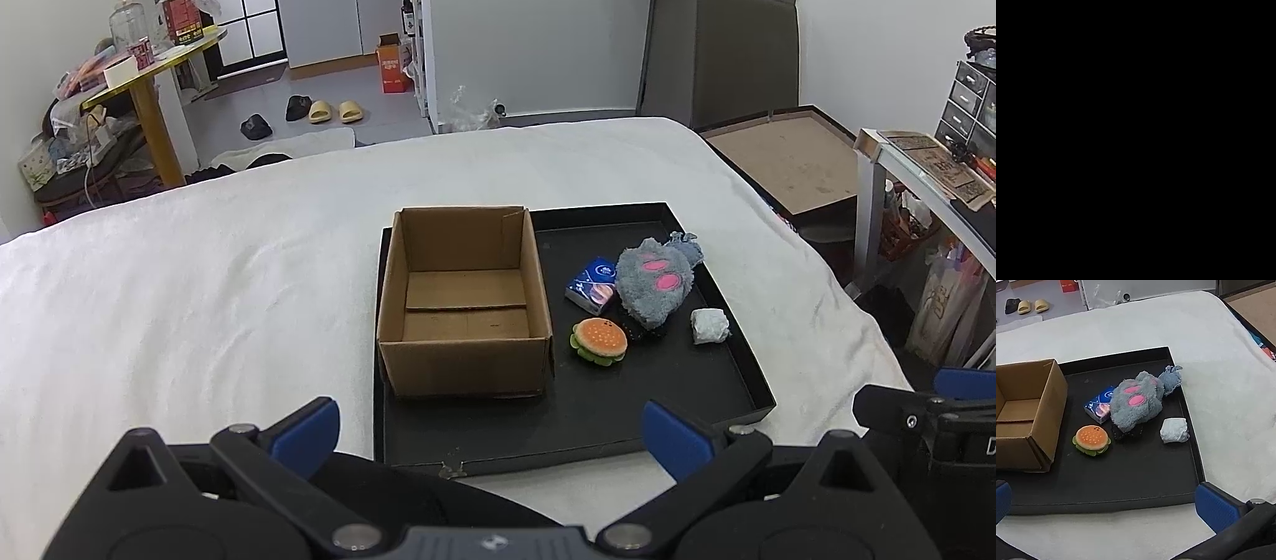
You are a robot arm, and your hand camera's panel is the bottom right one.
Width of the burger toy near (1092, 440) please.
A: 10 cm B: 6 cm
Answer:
B: 6 cm
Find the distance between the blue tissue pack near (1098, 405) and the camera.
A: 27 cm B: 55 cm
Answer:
B: 55 cm
